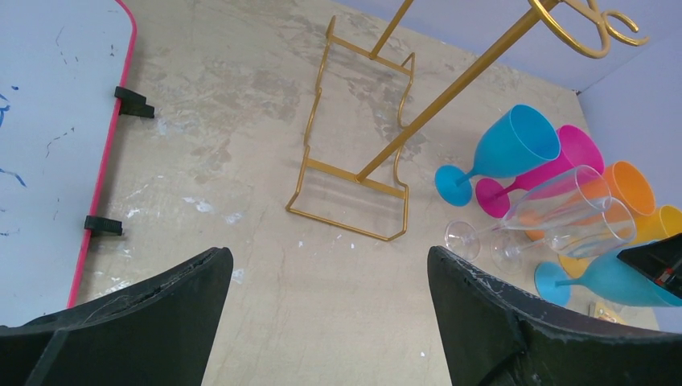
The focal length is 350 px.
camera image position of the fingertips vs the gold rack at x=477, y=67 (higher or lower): Lower.
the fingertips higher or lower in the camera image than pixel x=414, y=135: Lower.
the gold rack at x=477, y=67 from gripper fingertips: 8 inches.
